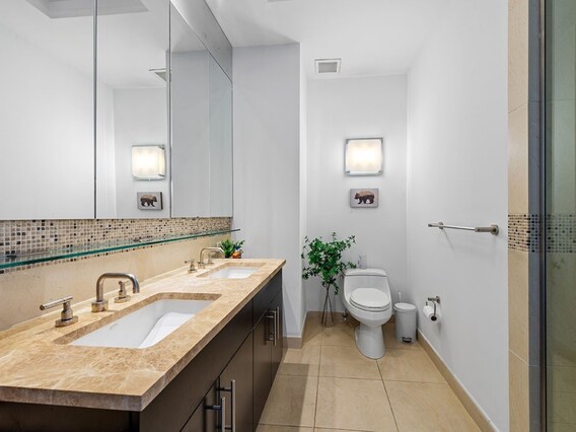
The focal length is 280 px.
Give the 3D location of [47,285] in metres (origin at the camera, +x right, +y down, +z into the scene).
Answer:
(-0.84, 0.24, 1.02)

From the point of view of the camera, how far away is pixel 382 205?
3.03m

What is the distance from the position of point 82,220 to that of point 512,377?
202 centimetres

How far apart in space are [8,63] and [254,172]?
70.4 inches

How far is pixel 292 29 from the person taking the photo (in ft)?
7.62

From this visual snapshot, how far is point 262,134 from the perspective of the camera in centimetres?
258

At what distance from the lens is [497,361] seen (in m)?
1.37

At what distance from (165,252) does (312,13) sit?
6.67ft

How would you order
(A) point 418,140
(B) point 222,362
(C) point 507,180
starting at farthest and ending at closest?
(A) point 418,140 → (C) point 507,180 → (B) point 222,362

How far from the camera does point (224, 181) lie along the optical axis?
2.48 meters

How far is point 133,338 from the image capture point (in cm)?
113

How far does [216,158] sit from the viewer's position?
91.9 inches

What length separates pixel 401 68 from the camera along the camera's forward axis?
286 centimetres

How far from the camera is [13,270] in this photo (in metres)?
0.93

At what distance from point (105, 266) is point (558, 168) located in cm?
196

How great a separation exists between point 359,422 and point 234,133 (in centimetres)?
240

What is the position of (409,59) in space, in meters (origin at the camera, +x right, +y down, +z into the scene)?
(1.20, -1.54, 2.70)

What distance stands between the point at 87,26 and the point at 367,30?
2000mm

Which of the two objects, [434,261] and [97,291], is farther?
[434,261]

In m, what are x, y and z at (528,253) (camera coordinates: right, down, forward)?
(1.04, 0.16, 1.16)

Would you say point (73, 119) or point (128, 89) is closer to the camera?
point (73, 119)

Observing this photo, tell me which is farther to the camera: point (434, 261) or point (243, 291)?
point (434, 261)

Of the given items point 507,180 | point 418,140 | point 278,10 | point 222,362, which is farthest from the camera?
point 418,140
